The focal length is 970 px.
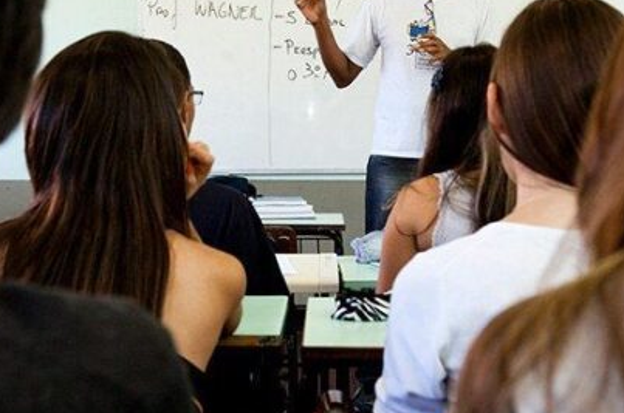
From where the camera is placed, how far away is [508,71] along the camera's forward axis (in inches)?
61.1

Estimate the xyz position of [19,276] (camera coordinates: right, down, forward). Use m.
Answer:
(-0.47, 0.11, 1.54)

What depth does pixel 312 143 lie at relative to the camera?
491 cm

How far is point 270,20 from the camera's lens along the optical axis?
482cm

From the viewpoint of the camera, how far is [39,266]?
60.9 inches

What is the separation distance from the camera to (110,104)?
163 centimetres

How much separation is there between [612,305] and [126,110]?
47.2 inches

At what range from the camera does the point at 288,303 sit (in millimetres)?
2391

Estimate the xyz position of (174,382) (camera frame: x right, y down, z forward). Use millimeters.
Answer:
(-91, 117, 639)

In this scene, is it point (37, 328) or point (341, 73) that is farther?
point (341, 73)

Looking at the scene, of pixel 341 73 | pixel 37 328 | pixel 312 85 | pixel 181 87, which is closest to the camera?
pixel 37 328

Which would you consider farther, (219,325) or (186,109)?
(186,109)

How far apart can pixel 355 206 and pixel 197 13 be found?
126cm

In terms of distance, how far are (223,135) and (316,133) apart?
1.55 feet

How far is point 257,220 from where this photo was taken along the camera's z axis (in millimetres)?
2591

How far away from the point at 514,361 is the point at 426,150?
1915 millimetres

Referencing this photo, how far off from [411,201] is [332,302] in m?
0.31

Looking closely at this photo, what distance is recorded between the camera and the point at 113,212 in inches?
63.7

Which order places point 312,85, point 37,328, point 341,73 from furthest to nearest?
point 312,85 > point 341,73 > point 37,328

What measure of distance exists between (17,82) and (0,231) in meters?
1.02

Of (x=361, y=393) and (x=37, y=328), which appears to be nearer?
(x=37, y=328)

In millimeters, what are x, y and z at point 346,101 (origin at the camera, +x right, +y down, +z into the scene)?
(169, -530, 4887)

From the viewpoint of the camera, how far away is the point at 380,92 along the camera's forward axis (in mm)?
4026
